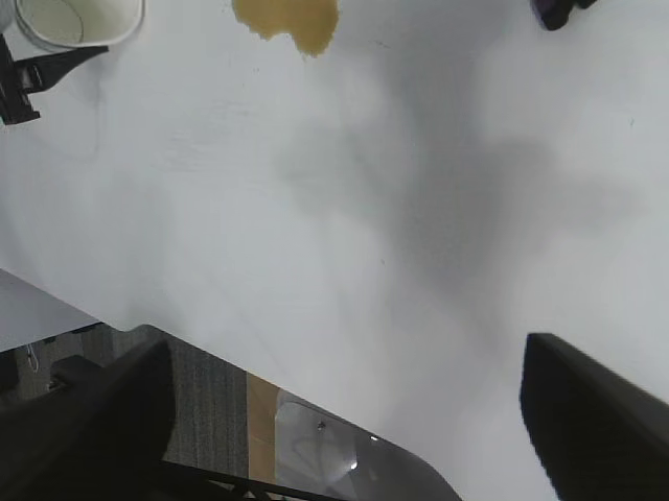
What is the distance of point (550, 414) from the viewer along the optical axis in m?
0.105

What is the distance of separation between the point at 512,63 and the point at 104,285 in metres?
0.441

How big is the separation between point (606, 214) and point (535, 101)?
67mm

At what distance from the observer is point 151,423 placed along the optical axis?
0.344 ft

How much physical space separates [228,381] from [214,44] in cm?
137.1

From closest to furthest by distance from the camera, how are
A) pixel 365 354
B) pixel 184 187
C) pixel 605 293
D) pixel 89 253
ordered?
pixel 605 293 → pixel 365 354 → pixel 184 187 → pixel 89 253

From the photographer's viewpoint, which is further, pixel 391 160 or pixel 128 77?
pixel 128 77

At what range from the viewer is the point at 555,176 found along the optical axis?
0.276 metres

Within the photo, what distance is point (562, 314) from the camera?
0.928ft

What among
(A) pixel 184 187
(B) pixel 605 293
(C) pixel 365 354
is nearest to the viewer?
(B) pixel 605 293

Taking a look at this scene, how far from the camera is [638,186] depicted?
25.5 cm

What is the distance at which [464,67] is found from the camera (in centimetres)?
29.6

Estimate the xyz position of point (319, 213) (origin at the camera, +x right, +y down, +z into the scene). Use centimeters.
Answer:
(-1.3, -1.8, 37.0)

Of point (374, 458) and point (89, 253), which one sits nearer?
point (374, 458)

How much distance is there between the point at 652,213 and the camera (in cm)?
25.3

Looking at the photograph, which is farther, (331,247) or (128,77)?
(128,77)

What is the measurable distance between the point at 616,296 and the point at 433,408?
129 millimetres

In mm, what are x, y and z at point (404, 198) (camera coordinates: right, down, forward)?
(41, -25, 330)

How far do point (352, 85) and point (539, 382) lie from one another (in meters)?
0.265

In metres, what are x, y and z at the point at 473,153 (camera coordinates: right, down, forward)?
(0.075, -0.048, 0.300)

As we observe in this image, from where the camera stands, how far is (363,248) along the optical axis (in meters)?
0.352

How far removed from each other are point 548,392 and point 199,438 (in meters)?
1.837

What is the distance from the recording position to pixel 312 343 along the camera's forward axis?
388 millimetres
